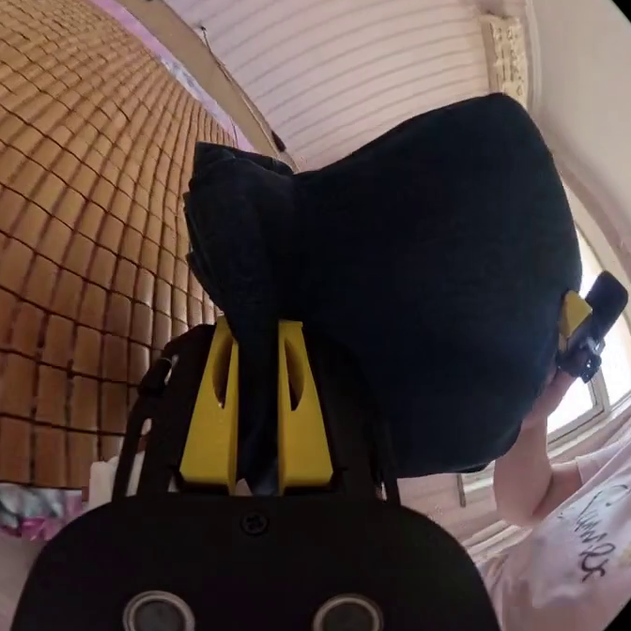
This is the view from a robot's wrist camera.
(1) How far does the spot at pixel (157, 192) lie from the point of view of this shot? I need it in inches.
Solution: 11.2 in
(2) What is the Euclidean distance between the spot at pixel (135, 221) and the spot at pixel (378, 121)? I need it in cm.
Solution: 227.8 cm
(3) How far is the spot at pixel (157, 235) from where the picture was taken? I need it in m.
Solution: 0.263 m
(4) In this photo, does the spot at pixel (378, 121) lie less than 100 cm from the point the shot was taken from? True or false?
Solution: False
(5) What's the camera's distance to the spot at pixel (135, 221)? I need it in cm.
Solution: 23.3 cm
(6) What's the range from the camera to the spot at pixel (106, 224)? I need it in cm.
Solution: 19.3 cm
